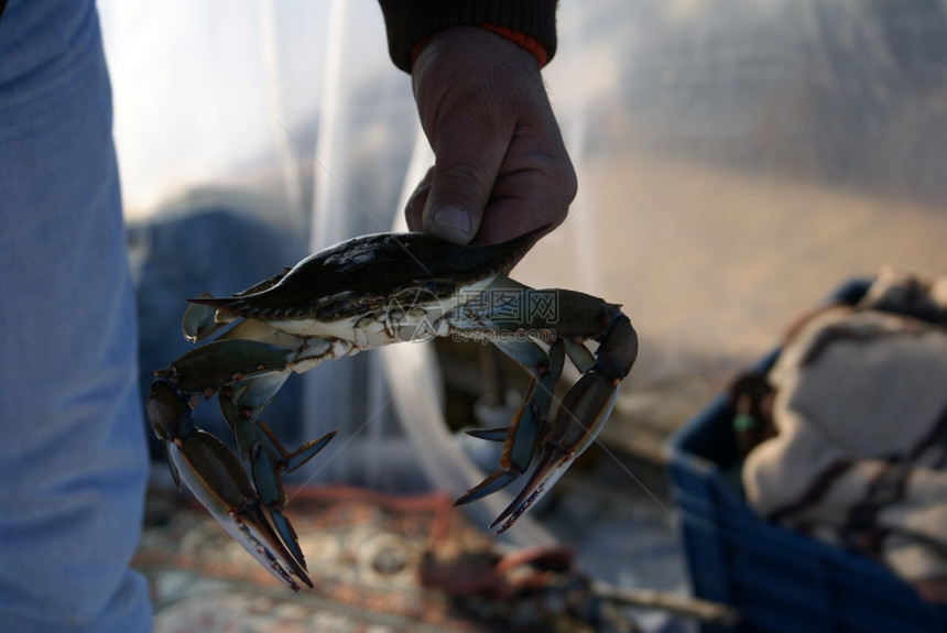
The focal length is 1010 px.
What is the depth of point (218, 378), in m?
0.45
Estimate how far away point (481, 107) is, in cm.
49.0
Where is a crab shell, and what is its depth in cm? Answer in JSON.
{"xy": [372, 283], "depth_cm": 44.4}
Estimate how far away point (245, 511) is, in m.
0.41
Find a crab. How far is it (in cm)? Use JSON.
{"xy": [361, 322], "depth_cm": 46.1}
